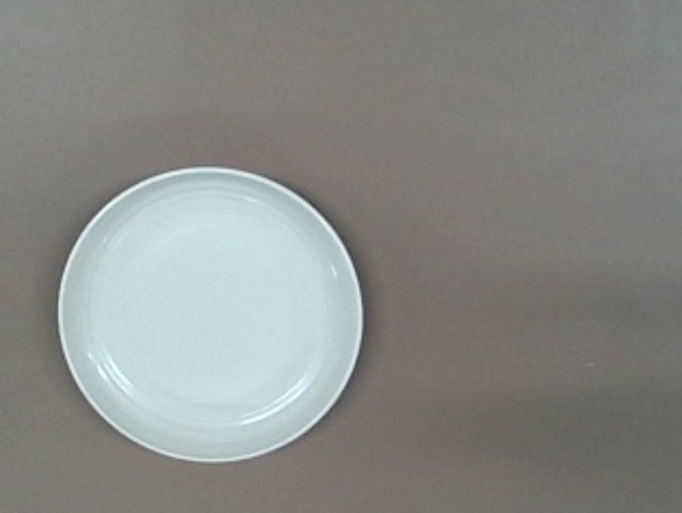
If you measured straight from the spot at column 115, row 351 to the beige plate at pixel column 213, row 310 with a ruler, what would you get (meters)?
Just about 0.073 metres.

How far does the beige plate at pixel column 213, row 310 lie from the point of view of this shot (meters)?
It's about 0.563 metres away.

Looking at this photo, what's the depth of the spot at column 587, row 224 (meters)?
About 0.571 metres.

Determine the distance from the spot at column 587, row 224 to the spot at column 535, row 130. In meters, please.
They're about 0.072 metres apart.

